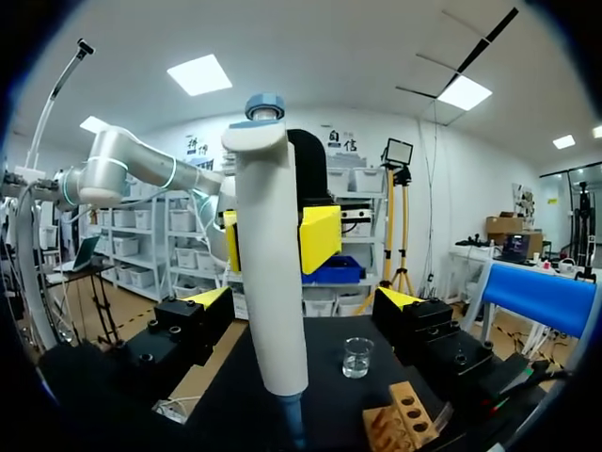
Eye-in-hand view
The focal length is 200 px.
| farther from lens, pixel [437, 234] or pixel [178, 73] | pixel [437, 234] |
| pixel [315, 119] camera range (centimeters) | 235 |
| depth reading for pixel [169, 195] (centimeters) | 187 |
| pixel [409, 246]–pixel [318, 278] distance (centimeters) | 133 |
| distance camera to pixel [318, 278] (centimeters) | 172 |
